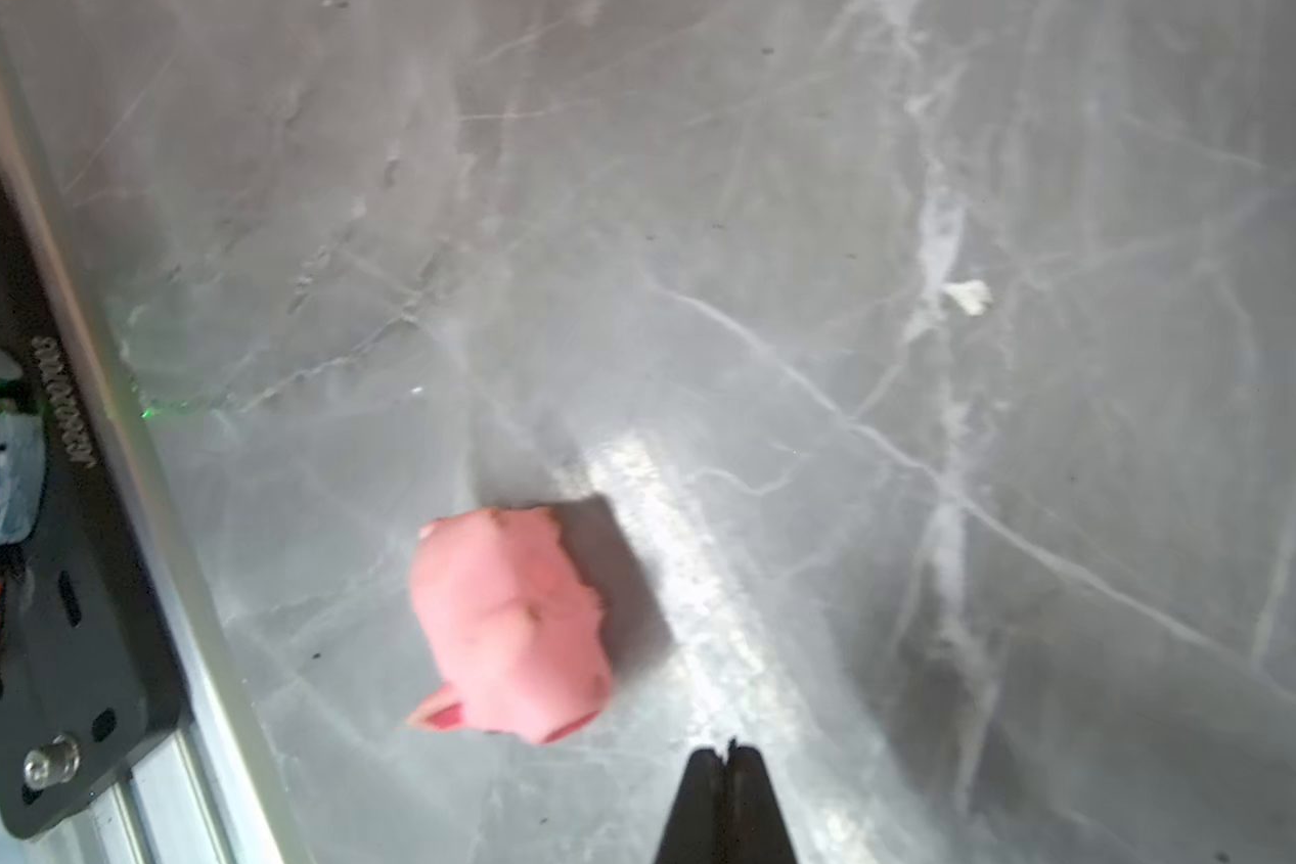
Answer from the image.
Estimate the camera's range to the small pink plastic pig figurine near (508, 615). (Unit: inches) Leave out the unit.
4.9
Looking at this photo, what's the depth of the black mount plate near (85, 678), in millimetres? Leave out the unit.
189
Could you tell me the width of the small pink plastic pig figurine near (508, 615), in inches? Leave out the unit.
1.3
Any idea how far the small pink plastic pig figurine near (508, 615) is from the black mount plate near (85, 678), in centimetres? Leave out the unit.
15.5
